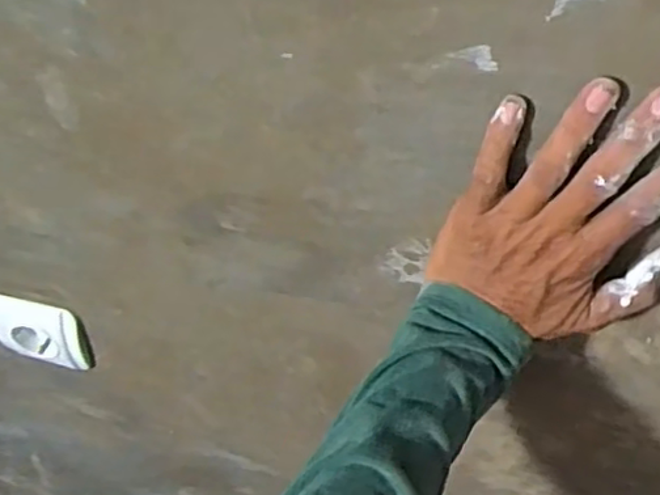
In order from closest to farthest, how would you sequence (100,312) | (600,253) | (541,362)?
(600,253) < (541,362) < (100,312)

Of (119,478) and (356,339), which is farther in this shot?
(119,478)

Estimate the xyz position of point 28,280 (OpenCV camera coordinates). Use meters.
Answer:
(-0.227, 0.025, 0.602)

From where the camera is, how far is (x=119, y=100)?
1.512ft

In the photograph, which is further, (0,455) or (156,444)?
(0,455)

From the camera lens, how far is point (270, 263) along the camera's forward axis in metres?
0.539

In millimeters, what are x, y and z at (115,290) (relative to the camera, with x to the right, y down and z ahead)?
(-159, 32, 591)

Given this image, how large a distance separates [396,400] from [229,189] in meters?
0.170

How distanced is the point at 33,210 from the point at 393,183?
254 millimetres

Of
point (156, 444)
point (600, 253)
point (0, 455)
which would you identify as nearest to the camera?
point (600, 253)

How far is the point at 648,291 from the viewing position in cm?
43.0

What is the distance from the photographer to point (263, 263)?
541 millimetres

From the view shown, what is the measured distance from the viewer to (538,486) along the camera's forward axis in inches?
25.37

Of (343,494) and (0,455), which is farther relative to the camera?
(0,455)

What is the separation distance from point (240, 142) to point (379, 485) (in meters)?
0.211

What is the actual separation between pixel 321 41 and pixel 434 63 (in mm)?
58

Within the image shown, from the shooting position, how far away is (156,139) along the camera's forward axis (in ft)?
1.584

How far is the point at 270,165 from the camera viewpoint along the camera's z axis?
0.473m

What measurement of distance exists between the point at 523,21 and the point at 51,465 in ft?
2.264

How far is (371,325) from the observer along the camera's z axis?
0.547 meters

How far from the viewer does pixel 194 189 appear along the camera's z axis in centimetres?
50.1

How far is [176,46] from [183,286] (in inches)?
7.78

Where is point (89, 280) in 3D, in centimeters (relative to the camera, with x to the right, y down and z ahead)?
(-17.7, 2.5, 58.8)
